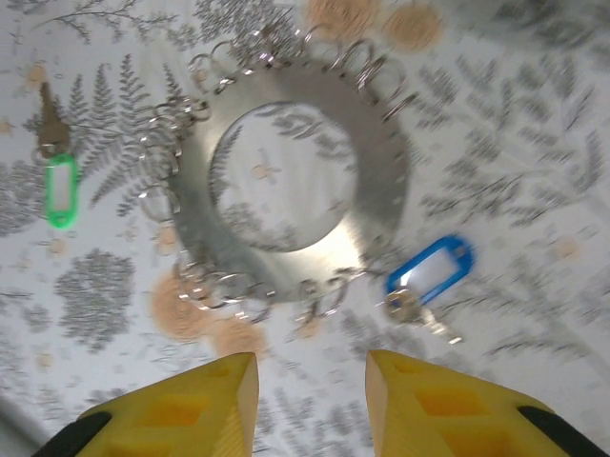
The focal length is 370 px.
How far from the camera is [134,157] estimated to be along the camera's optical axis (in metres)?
0.232

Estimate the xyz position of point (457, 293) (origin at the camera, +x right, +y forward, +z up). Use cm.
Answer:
(7.6, 18.6, -3.3)

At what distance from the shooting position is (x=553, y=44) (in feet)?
0.614

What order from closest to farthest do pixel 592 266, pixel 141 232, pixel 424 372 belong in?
pixel 424 372 → pixel 592 266 → pixel 141 232

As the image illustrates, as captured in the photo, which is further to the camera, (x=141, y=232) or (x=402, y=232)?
(x=141, y=232)

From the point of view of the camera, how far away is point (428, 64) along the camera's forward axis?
0.654 feet

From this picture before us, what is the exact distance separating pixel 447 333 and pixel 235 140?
6.18 inches

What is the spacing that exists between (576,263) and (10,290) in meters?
0.333

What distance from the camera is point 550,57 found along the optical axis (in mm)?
187

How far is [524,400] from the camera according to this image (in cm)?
6.6

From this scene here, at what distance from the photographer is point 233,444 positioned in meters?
0.068

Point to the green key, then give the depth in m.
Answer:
(60, 188), 0.241 m

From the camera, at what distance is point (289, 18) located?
0.219 metres

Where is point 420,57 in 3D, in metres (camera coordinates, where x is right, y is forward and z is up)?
(0.061, 0.201, 0.093)

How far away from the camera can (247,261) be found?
211 millimetres

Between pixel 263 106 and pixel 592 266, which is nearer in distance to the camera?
pixel 592 266

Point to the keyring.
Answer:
(376,186)

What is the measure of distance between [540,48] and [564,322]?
0.138m

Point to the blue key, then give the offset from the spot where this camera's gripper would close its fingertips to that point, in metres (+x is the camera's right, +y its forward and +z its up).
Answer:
(429, 271), offset (0.061, 0.096, 0.013)

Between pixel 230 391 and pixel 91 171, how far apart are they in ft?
0.721
